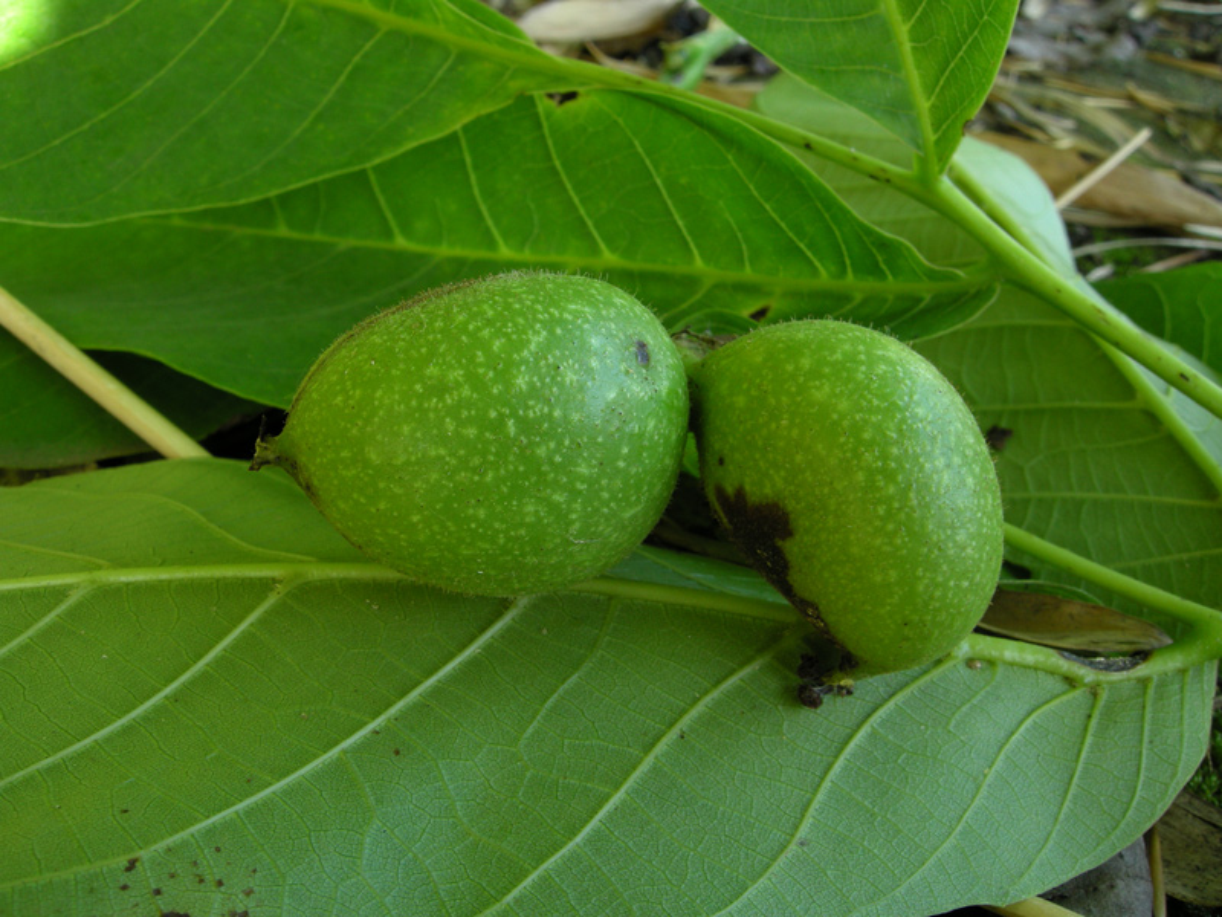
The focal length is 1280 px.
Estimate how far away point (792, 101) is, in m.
0.214
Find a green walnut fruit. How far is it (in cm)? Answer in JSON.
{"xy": [494, 433], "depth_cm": 12.1}
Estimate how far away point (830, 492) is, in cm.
12.4
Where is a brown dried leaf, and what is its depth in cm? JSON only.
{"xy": [1070, 624], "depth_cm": 15.2}
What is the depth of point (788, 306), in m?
0.164
